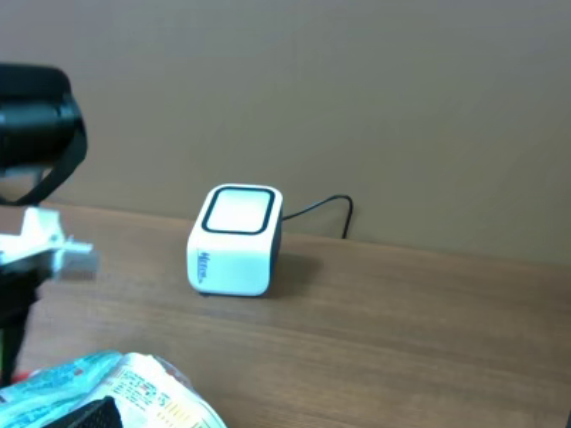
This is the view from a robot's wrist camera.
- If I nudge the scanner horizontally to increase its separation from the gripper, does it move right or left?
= left
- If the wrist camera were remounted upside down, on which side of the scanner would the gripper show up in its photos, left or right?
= left
